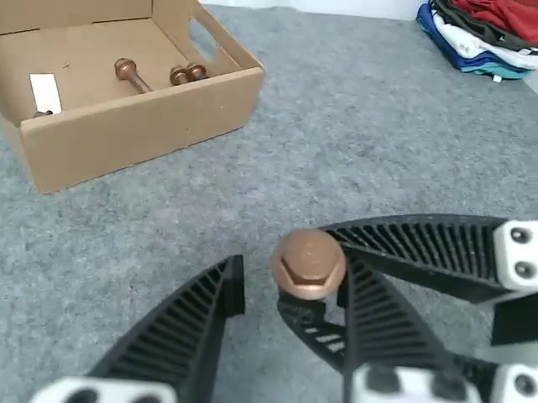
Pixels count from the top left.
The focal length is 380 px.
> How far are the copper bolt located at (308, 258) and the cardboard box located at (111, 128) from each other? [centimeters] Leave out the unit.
20.1
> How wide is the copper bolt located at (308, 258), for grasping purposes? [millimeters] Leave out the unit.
22
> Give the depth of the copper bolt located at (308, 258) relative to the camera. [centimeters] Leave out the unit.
11.4
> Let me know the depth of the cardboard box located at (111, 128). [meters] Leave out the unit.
0.260
